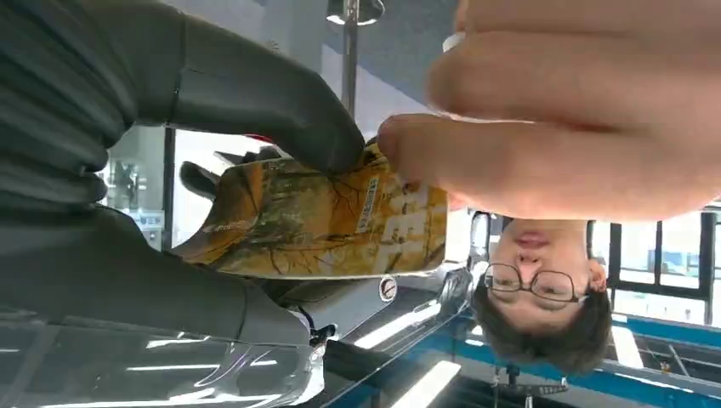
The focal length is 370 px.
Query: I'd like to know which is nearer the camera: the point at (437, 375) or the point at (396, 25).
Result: the point at (396, 25)
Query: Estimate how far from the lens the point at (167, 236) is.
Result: 339cm
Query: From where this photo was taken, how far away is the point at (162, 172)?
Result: 337cm
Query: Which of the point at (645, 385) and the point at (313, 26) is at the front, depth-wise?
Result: the point at (313, 26)
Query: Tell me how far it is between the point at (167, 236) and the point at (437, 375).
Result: 277cm
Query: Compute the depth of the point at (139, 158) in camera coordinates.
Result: 345cm
